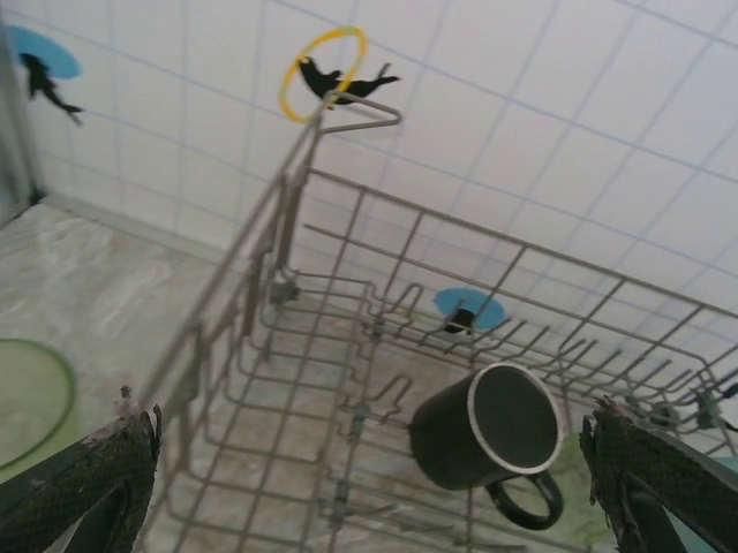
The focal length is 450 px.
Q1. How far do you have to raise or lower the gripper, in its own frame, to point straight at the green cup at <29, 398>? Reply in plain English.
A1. For the arm to point straight at the green cup at <29, 398>, its up/down shift in the end effector's frame is 4.3 in down.

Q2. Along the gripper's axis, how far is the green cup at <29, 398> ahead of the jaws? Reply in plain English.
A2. About 5.1 in along the axis.

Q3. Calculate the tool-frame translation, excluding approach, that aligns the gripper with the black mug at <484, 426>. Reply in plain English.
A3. Shift 3.2 in to the right and 6.5 in down.

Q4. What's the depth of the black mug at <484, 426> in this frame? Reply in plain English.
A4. Somewhere near 12.4 in.

